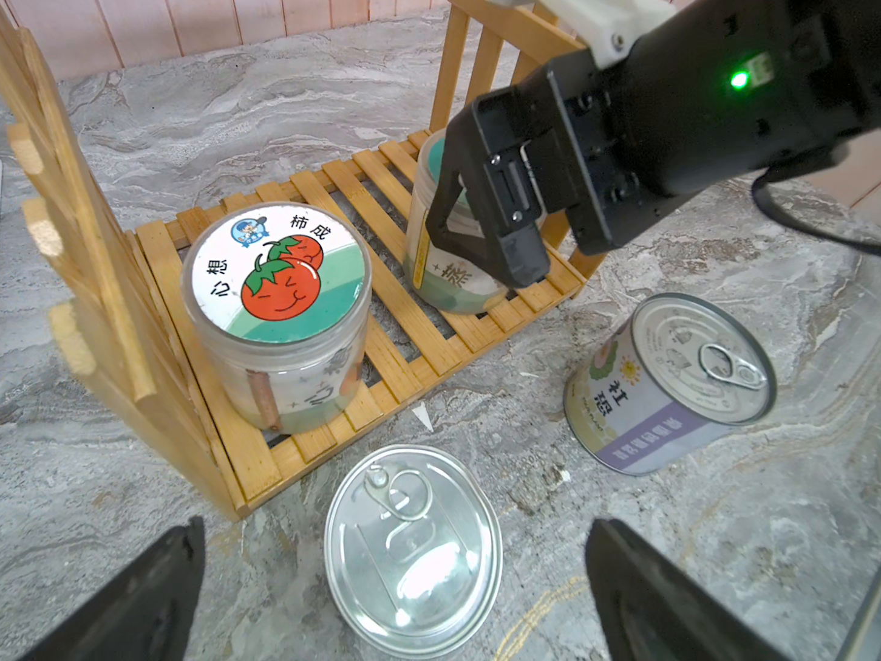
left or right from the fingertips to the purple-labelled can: right
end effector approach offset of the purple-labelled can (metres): 0.10
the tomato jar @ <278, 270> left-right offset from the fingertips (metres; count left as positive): +0.05
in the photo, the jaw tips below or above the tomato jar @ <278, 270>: below
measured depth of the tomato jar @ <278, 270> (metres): 0.18
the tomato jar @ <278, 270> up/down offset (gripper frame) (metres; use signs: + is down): -0.02
